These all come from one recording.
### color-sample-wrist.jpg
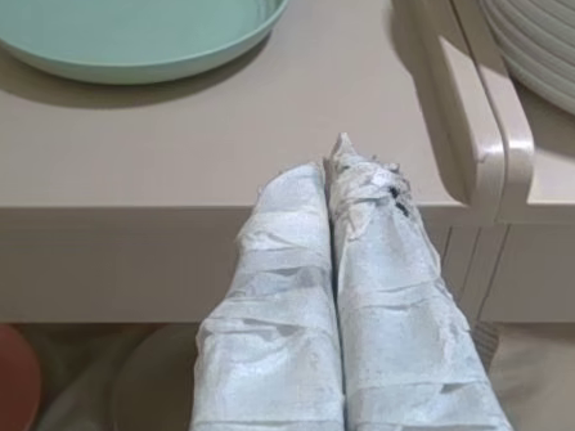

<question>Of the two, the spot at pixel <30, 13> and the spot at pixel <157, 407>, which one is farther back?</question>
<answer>The spot at pixel <157, 407>, it's more distant.</answer>
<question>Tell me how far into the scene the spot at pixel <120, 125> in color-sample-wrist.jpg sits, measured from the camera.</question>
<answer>The spot at pixel <120, 125> in color-sample-wrist.jpg sits about 17.5 in away.</answer>
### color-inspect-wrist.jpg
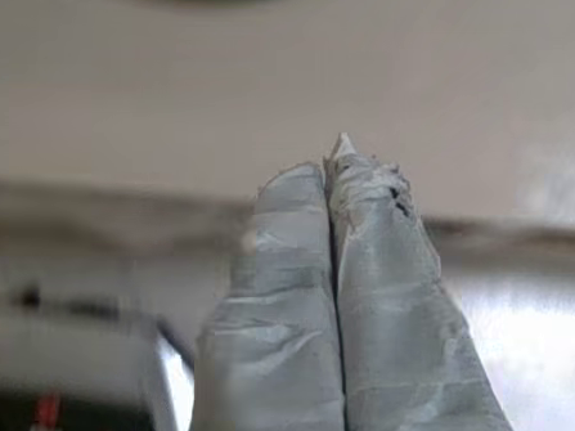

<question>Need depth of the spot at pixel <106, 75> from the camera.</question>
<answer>Close to 13.9 in.</answer>
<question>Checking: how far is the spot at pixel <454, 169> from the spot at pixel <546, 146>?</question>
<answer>It comes to 1.5 in.</answer>
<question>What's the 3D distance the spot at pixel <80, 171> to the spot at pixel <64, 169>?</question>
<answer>It's about 0.3 in.</answer>
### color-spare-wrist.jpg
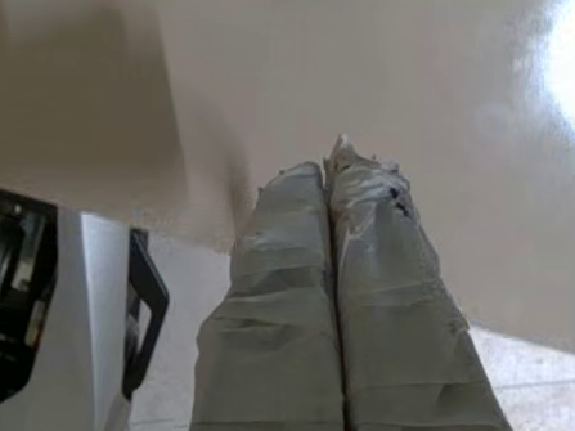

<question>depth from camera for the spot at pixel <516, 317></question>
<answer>Its depth is about 10.7 in.</answer>
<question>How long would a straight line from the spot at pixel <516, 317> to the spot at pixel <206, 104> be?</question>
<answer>About 4.8 in, straight-line.</answer>
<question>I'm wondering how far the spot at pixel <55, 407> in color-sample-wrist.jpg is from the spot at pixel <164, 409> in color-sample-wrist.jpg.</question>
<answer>4.1 in</answer>
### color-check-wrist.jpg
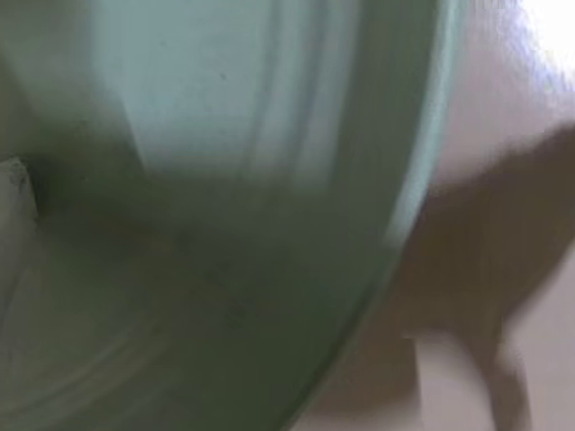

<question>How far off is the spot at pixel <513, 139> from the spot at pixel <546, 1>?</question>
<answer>approx 0.8 in</answer>
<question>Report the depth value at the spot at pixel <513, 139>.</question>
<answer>I'd estimate 5.0 in.</answer>
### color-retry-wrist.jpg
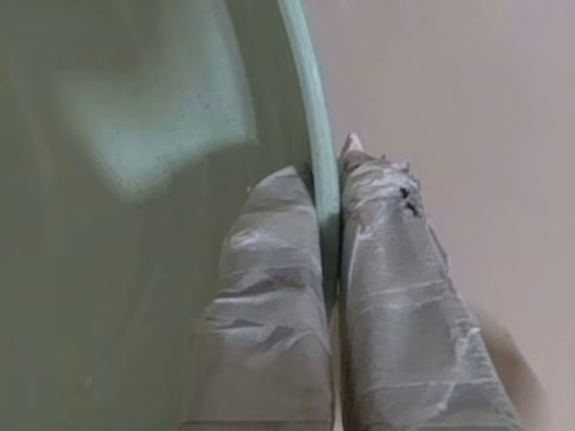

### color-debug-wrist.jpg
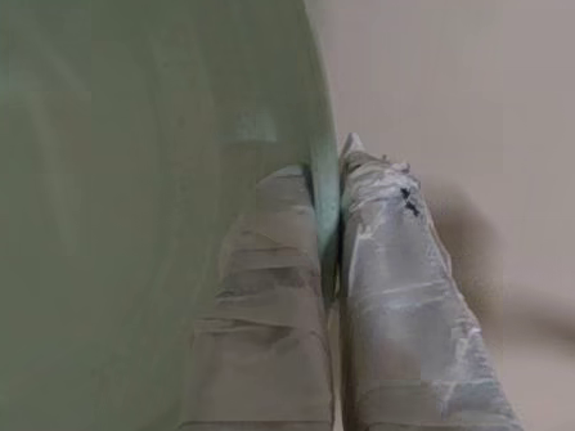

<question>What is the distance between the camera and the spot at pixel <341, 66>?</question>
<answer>Approximately 6.5 in.</answer>
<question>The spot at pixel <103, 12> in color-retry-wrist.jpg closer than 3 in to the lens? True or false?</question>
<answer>false</answer>
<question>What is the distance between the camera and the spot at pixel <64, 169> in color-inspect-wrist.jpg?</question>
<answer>I'd say 13.8 in.</answer>
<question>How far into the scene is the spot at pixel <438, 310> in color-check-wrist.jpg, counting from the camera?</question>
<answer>Roughly 5.4 in from the viewpoint.</answer>
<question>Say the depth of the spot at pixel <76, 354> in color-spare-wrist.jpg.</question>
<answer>41.8 in from the camera.</answer>
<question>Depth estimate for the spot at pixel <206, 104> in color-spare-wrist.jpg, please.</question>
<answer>Looks like 9.8 in.</answer>
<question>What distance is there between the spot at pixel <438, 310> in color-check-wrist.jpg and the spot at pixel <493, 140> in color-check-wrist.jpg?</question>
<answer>Just about 1.2 in.</answer>
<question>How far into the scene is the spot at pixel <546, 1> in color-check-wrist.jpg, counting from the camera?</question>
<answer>Looks like 4.7 in.</answer>
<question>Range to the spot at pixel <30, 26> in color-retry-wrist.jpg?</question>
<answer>The spot at pixel <30, 26> in color-retry-wrist.jpg sits about 6.3 in away.</answer>
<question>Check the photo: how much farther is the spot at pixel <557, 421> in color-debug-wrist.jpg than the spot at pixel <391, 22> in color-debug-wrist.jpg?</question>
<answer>Roughly 1.0 in farther from the camera.</answer>
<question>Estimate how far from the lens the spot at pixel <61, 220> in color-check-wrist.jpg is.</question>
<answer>About 5.0 in from the camera.</answer>
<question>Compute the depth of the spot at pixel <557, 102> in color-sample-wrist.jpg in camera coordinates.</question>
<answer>I'd say 17.8 in.</answer>
